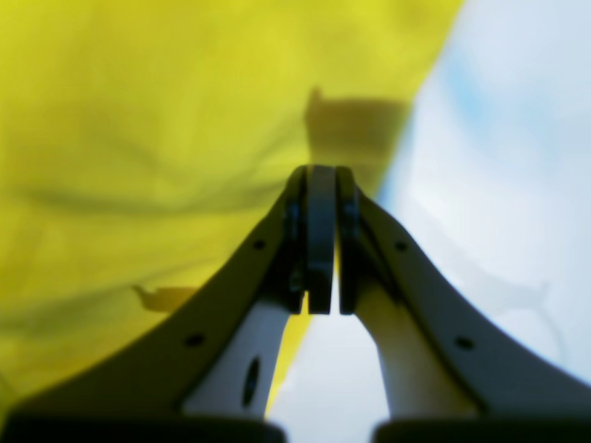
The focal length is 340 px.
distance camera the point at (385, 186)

I'd estimate 5.0 inches.

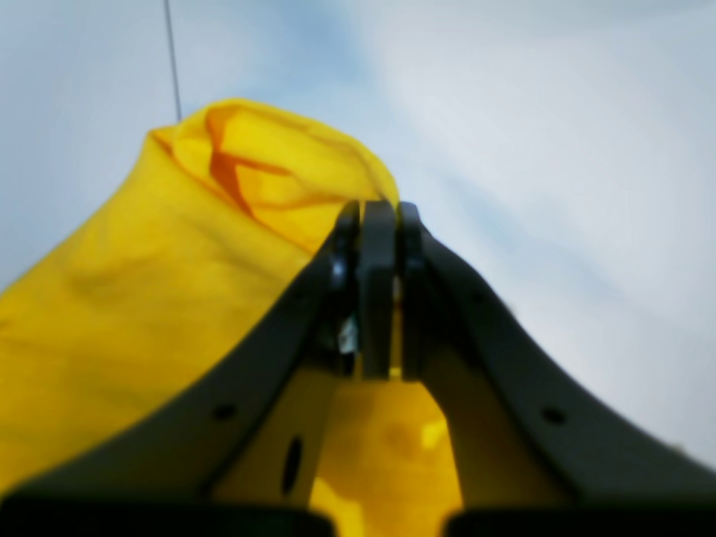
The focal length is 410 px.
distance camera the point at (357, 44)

I'd estimate 6.7 inches.

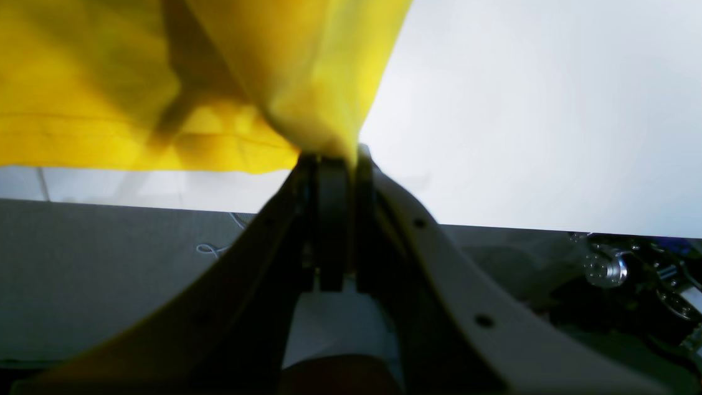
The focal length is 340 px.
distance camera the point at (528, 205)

I'd estimate 9.2 inches.

